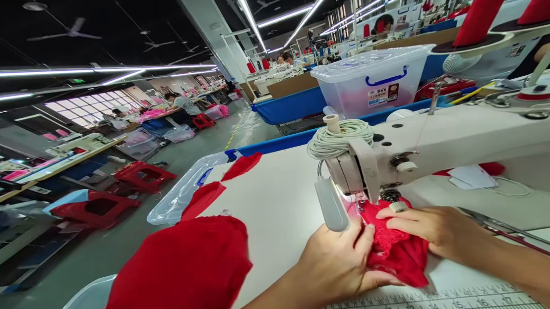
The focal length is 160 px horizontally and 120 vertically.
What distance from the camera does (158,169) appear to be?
9.558 feet

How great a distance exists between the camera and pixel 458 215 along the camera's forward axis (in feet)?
0.574

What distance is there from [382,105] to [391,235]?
76.6 cm

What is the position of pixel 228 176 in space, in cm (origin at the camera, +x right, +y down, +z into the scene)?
(-15.9, 10.1, 58.4)

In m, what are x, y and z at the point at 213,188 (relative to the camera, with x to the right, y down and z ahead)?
(-0.198, 0.146, 0.556)

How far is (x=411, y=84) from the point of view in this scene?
0.618 metres

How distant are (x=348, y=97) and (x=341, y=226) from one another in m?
0.748

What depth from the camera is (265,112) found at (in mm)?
1597

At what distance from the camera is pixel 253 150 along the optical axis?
770 mm

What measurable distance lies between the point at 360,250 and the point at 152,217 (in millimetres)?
882

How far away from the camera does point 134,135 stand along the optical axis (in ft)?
18.846

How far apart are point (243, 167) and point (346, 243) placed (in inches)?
17.84

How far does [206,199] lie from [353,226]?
0.435 metres

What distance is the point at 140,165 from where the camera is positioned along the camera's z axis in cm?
255.8

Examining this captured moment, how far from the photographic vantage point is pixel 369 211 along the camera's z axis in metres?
0.283

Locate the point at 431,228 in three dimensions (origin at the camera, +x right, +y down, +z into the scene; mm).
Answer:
(194, 122, 171)

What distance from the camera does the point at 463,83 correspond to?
3.943 feet
